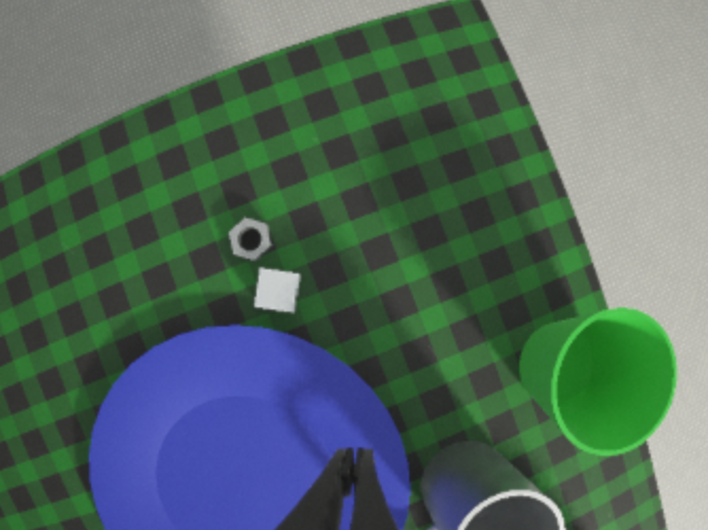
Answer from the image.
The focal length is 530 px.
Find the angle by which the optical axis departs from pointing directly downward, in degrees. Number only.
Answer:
4
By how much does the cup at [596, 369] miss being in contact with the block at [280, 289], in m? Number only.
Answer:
0.160
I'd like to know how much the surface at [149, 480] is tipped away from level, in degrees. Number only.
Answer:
16
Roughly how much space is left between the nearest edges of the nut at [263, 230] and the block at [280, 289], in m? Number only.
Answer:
0.008
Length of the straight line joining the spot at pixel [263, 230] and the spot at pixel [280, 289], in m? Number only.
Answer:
0.043
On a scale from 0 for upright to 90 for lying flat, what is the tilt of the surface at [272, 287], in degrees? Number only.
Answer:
90
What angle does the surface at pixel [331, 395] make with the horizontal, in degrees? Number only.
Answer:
10
